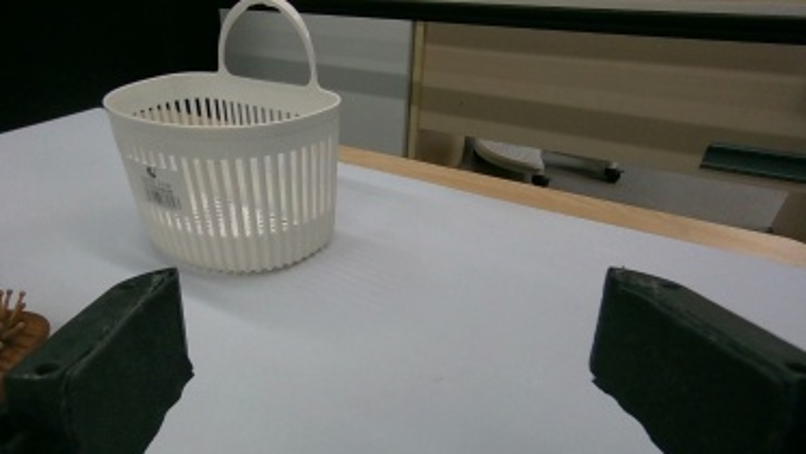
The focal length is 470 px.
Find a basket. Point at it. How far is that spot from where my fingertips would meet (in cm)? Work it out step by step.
Where the fingertips would meet: at (383, 286), depth: about 11.2 cm
Basket: at (225, 135), depth: about 25.0 cm
Forward = object depth - fingertip depth = 25.0 - 11.2 = 13.8 cm
Right of the fingertips: about -7.3 cm
Down from the fingertips: about -7.3 cm
Distance = sqrt(forward^2 + right^2 + down^2) = sqrt(13.8^2 + (-7.3)^2 + (-7.3)^2) = 17.2 cm
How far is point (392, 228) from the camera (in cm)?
36.2
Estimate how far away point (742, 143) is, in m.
1.132
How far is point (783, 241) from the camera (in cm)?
38.9
